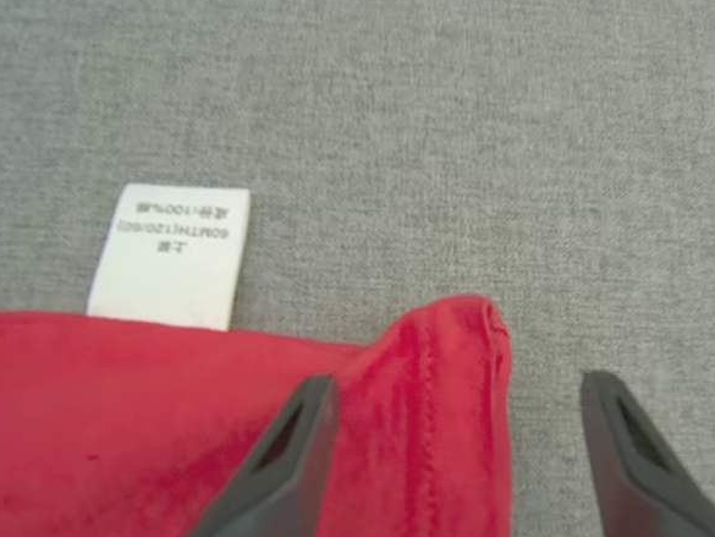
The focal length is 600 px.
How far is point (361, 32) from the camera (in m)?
0.15
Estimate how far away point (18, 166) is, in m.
0.12
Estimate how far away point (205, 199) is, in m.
0.13
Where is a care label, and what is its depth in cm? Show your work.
Pixel: (170, 255)
Edges: (105, 245), (241, 260)
Size in the image = √((241 − 105)² + (260 − 245)²) = 137 px
True size ≈ 2.7 cm
Distance from the camera = focal length × true size / size in the image = 600 × 2.7 / 137 = 11.8 cm
